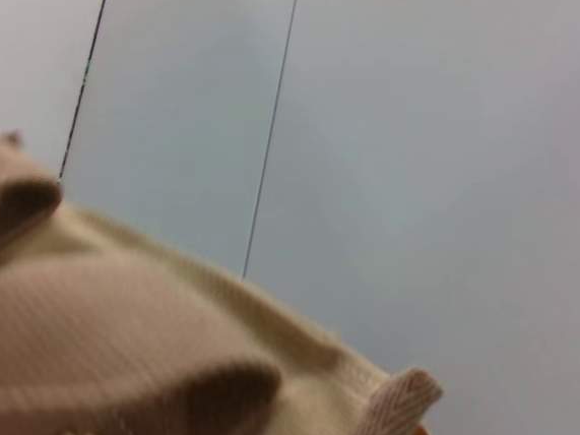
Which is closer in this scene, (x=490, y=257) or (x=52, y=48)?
(x=490, y=257)

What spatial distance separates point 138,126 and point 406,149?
13.09 inches

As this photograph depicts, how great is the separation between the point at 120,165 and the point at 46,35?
18.6 centimetres

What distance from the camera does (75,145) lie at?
2.453ft

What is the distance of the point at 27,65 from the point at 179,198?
0.853 ft

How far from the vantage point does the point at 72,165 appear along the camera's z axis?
29.26 inches

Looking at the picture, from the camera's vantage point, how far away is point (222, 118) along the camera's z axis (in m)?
0.62

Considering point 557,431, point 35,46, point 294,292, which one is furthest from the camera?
point 35,46

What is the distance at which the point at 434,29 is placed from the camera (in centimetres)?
49.7

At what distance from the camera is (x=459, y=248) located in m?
0.46

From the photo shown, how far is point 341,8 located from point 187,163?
0.22 meters

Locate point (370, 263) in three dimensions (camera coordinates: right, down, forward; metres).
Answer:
(0.065, 0.038, 0.499)

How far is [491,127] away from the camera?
0.46 m

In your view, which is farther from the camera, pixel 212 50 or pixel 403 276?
pixel 212 50

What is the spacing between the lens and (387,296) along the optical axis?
0.49m

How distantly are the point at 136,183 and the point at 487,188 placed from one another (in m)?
0.39

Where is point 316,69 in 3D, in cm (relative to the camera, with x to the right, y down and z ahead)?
(2.4, -13.5, 56.2)

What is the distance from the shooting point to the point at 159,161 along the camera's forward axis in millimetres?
668

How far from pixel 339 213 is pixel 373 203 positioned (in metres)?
0.03

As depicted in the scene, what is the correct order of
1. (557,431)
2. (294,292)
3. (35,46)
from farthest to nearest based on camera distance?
(35,46) → (294,292) → (557,431)

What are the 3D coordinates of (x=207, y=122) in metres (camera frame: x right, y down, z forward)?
(-0.085, -0.098, 0.633)

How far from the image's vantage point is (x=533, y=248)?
43.1 centimetres

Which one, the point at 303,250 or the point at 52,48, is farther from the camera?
the point at 52,48
